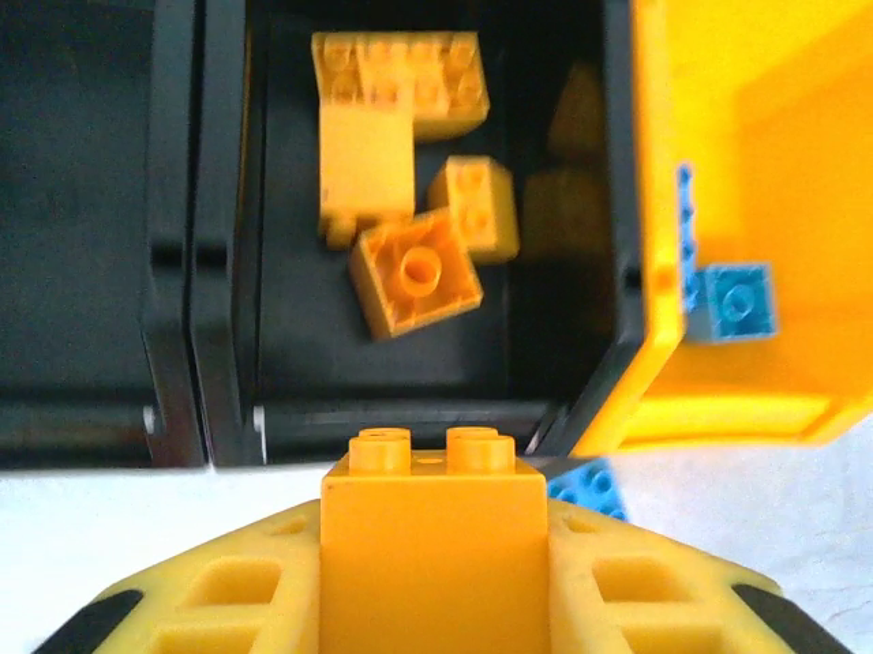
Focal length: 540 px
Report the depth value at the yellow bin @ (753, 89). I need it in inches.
9.8 inches
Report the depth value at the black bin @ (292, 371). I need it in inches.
7.9 inches
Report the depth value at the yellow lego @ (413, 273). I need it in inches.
7.0 inches
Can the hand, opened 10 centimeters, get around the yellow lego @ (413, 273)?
yes
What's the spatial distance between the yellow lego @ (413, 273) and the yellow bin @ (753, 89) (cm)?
19.6 centimeters
